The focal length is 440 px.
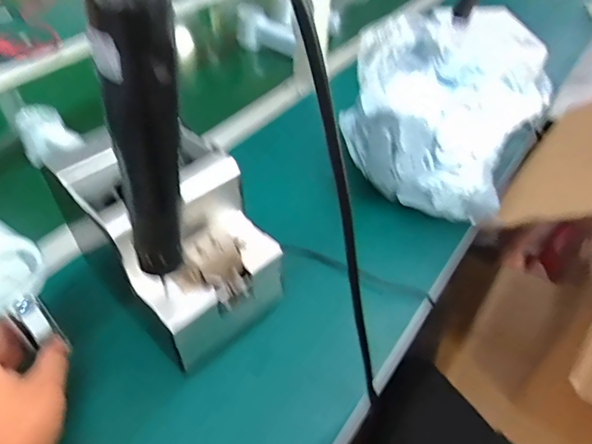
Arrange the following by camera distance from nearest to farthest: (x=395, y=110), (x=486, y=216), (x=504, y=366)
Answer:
(x=395, y=110) → (x=486, y=216) → (x=504, y=366)

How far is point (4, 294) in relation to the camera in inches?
12.71

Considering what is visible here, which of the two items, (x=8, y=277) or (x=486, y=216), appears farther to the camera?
(x=486, y=216)

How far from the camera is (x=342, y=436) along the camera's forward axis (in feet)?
1.21

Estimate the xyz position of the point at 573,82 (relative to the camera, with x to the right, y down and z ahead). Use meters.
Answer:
(0.747, -0.374, 1.196)

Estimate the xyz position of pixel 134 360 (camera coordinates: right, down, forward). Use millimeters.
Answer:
(-146, 125, 399)

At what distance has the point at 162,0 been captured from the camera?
19.2 centimetres

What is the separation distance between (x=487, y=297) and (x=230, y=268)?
24.30 inches

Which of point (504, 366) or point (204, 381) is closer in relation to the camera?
point (204, 381)

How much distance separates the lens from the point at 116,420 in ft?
1.21

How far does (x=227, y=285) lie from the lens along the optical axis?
0.38 m

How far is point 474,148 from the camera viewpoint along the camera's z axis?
0.50 meters

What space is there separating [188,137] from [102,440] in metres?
0.27

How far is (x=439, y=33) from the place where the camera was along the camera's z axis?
1.826 ft

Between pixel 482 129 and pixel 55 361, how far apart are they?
1.589 feet

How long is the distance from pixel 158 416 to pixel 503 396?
63.4 centimetres

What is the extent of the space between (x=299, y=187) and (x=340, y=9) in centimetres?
79.7

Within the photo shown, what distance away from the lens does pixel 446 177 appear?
509 mm

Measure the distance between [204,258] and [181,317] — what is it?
0.168ft

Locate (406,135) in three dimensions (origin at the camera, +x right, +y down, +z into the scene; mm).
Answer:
(122, -96, 491)

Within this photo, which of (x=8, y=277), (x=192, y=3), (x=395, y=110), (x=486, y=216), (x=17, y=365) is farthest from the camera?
(x=192, y=3)

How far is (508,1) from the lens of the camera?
1.12m
